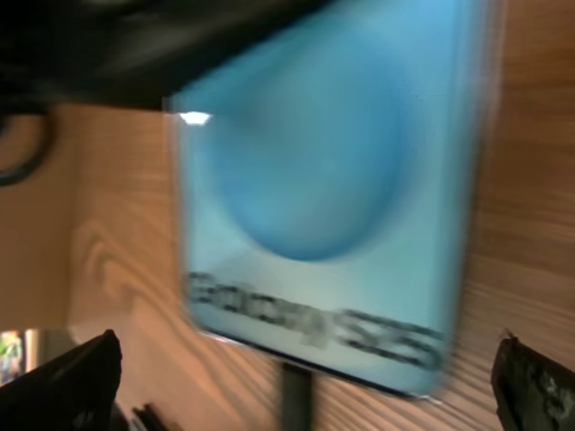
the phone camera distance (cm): 7.6
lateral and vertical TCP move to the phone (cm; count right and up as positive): [0.4, 5.5]
